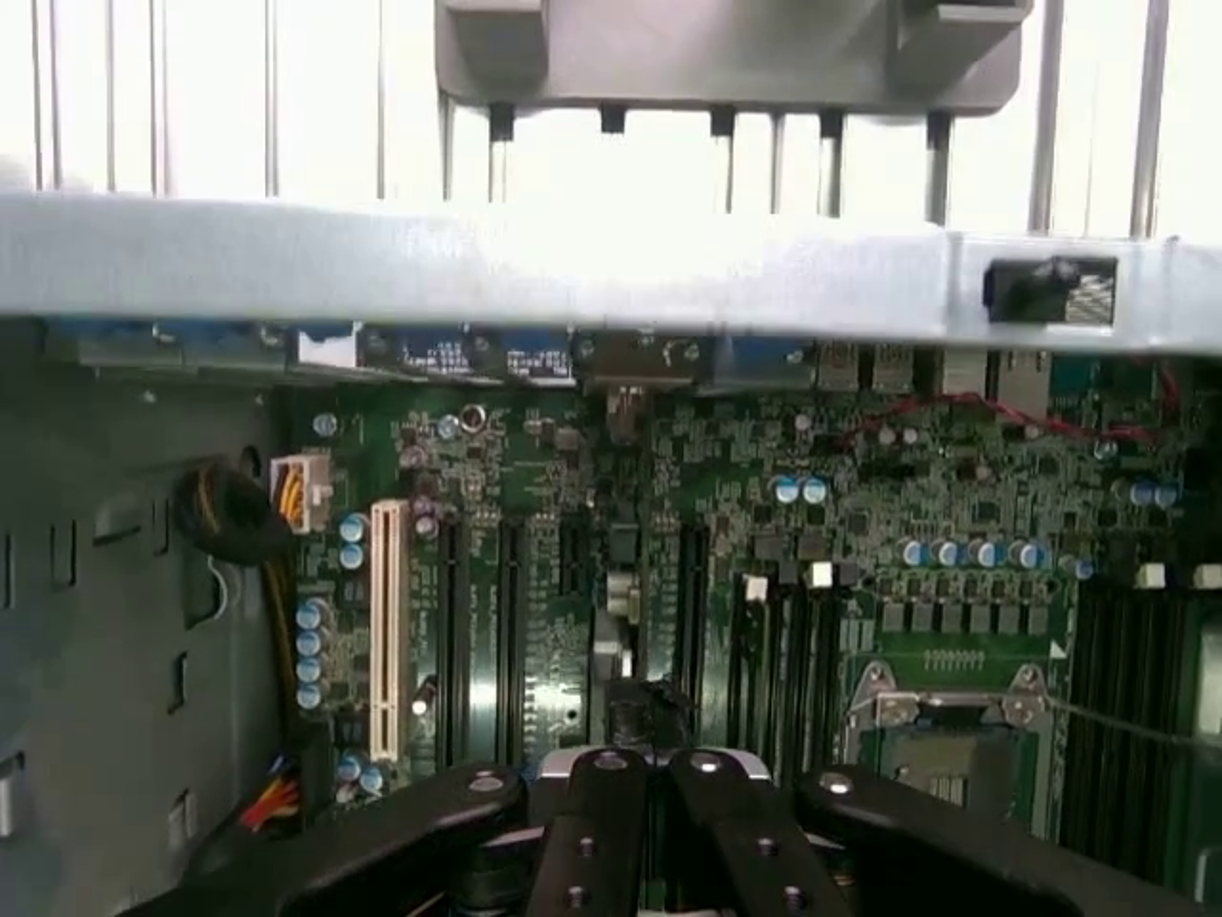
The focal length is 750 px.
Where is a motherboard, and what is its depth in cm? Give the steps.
Position in the image: (846, 562)
Edge pixels: (299, 562), (1077, 596)
Size in the image = sqrt((1077 - 299)^2 + (596 - 562)^2) = 779 px
True size: about 27.3 cm
Depth = focal length * true size / size in the image = 750 * 27.3 / 779 = 26.3 cm
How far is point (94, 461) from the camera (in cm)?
16.1
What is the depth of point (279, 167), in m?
0.26
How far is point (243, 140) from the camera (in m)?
0.26
